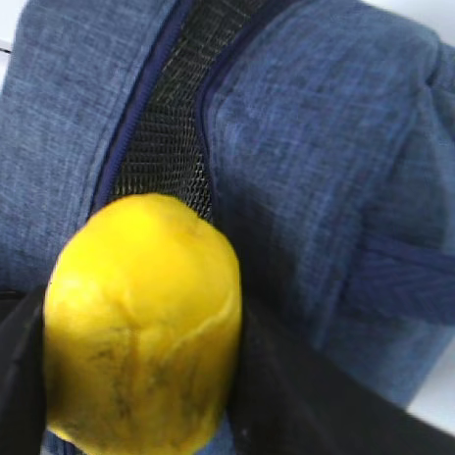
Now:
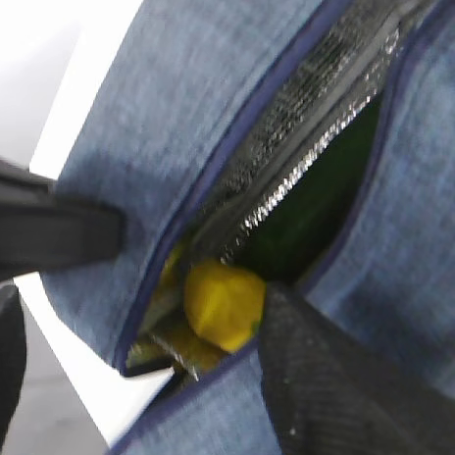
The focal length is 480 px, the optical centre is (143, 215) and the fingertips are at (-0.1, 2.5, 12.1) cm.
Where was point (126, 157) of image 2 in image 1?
[18, 245]
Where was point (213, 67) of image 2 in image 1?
[66, 148]
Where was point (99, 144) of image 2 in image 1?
out of view
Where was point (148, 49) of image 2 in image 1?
[12, 141]
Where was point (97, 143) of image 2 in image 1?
out of view
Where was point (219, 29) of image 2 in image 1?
[63, 115]
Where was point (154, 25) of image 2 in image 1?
[11, 121]
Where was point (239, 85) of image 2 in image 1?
[91, 162]
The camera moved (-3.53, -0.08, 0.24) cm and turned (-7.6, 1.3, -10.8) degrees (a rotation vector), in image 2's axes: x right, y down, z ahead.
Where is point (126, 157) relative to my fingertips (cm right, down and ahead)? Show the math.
In image 1: (18, 245)
Lens distortion: small
Without the rotation = (18, 245) rotated by (7.6, -1.3, 10.8) degrees = (8, 156)
Parallax in x = 8 - 126 = -118 px
Pixels from centre = 8 - 143 = -135 px
Depth = (focal length · move right - pixels from centre · move ahead) / parallax = (480 · (-3.53) - (-135) · 0.24) / (-118) = (-1694.4 - (-32.4)) / (-118) = -1662 / (-118) = 14.1 cm
Right of the camera = (x - centre x) · depth / focal length = (126 - 143) · 14.1 / 480 = -0.5 cm
Down from the camera = (y - centre y) · depth / focal length = (157 - 215) · 14.1 / 480 = -1.7 cm
From the fingertips = (right, down, depth) - fingertips = (-0.5, -1.7, 14.1) - (-0.1, 2.5, 12.1) = (-0.4, -4.2, 2.0) cm
Between the fingers? no
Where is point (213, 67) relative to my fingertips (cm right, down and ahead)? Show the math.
In image 1: (66, 148)
Lens distortion: small
Without the rotation = (66, 148) rotated by (7.6, -1.3, 10.8) degrees = (73, 67)
Parallax in x = 73 - 213 = -140 px
Pixels from centre = 73 - 143 = -70 px
Depth = (focal length · move right - pixels from centre · move ahead) / parallax = (480 · (-3.53) - (-70) · 0.24) / (-140) = (-1694.4 - (-16.8)) / (-140) = -1677.6 / (-140) = 12.0 cm
Right of the camera = (x - centre x) · depth / focal length = (213 - 143) · 12.0 / 480 = 1.8 cm
Down from the camera = (y - centre y) · depth / focal length = (67 - 215) · 12.0 / 480 = -3.7 cm
From the fingertips = (right, down, depth) - fingertips = (1.8, -3.7, 12.0) - (-0.1, 2.5, 12.1) = (1.9, -6.2, -0.1) cm
Between the fingers? no
